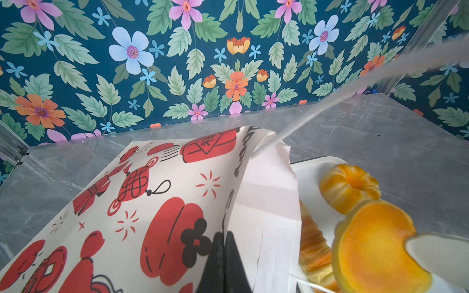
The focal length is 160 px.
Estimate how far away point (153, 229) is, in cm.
12.9
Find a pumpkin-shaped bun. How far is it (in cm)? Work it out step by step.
Pixel: (347, 186)
Opposite edges: (324, 197), (370, 176)
Size in pixels = √((370 - 324)² + (197 - 176)²) = 51 px
Physical size ≈ 9.0 cm
Depth = focal length × physical size / size in pixels = 160 × 9.0 / 51 = 28.2 cm
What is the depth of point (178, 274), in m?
0.107
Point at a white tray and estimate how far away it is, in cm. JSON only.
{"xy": [310, 170], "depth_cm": 36.9}
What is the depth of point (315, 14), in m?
0.412
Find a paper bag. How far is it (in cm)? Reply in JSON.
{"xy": [129, 239], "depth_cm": 13.2}
